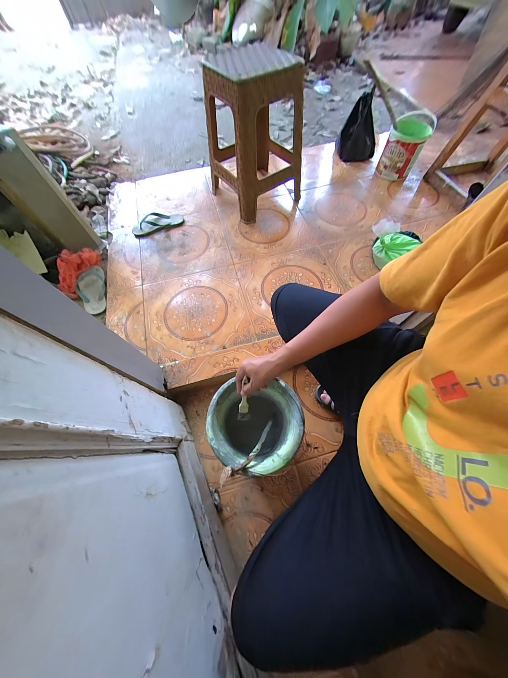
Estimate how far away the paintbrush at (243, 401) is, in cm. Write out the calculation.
Edge pixels: (244, 376), (244, 420)
Actual size across the view ≈ 11.4 cm
Apparent size = 420 − 376 = 44 px
Focal length ≈ 220 px
Distance from the camera = focal length × actual size ÷ apparent size = 220 × 11.4 ÷ 44 = 57.0 cm
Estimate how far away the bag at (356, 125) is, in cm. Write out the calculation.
Edge pixels: (363, 92), (363, 161)
Actual size across the view ≈ 37.5 cm
Apparent size = 161 − 92 = 69 px
Distance from the camera = focal length × actual size ÷ apparent size = 220 × 37.5 ÷ 69 = 119.6 cm
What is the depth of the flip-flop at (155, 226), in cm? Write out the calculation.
Edge pixels: (132, 232), (183, 216)
Actual size across the view ≈ 26.3 cm
Apparent size = √((183 − 132)² + (232 − 216)²) = 53 px
Distance from the camera = focal length × actual size ÷ apparent size = 220 × 26.3 ÷ 53 = 109.2 cm
